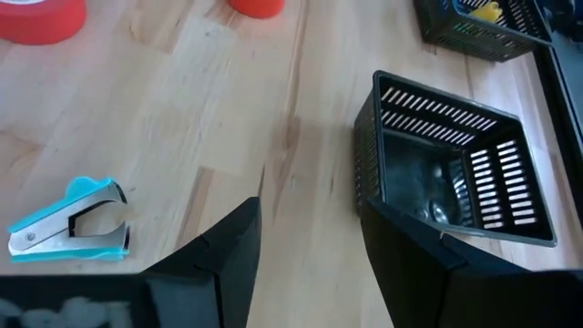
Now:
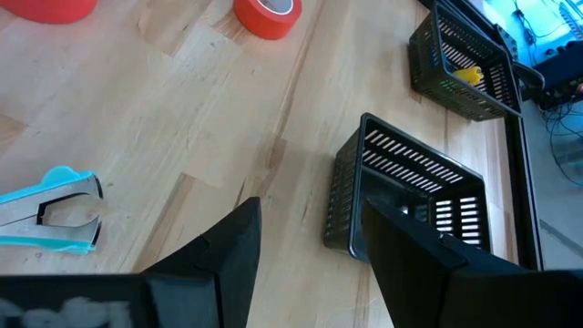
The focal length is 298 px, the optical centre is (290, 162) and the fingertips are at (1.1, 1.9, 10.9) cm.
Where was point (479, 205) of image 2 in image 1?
[519, 148]
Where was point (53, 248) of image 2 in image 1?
[87, 257]
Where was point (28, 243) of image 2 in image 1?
[65, 256]
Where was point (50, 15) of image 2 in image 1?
[45, 35]
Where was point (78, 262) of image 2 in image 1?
[116, 268]
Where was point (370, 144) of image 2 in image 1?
[388, 104]
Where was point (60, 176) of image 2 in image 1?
[81, 188]
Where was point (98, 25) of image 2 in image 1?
[93, 36]
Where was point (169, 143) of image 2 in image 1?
[183, 138]
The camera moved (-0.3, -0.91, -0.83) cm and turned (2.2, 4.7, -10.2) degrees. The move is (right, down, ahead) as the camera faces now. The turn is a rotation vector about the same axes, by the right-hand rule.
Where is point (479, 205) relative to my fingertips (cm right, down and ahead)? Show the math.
Match in image 1: (519, 148)
Lens distortion: small
Corrected for the turn = (519, 148) rotated by (-2.2, -4.7, 10.2) degrees = (481, 196)
Parallax in y = 196 − 205 = -9 px, too small to triangulate
Depth by eye ≈ 27.7 cm
Right of the camera ≈ 17.8 cm
Down from the camera ≈ 4.0 cm
From the fingertips = (right, down, depth) − fingertips = (17.8, 4.0, 27.7) − (1.1, 1.9, 10.9) = (16.7, 2.1, 16.8) cm
Would closing now pinch that exact spot? no
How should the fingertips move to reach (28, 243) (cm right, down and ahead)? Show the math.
Match in image 1: (65, 256)
Lens distortion: small
Corrected for the turn = (65, 256) rotated by (-2.2, -4.7, 10.2) degrees = (6, 229)
Parallax in x = 6 − 28 = -22 px
Pixels from centre = 6 − 290 = -284 px
Depth = (focal length × move right − pixels from centre × move ahead) / parallax = (298 × (-0.3) − (-284) × (-0.83)) / (-22) = (-89.4 − 235.72) / (-22) = -325.12 / (-22) = 14.8 cm
Right of the camera ≈ -13.2 cm
Down from the camera ≈ 4.1 cm
From the fingertips = (right, down, depth) − fingertips = (-13.2, 4.1, 14.8) − (1.1, 1.9, 10.9) = (-14.3, 2.2, 3.9) cm
Would closing now pinch that exact spot? no
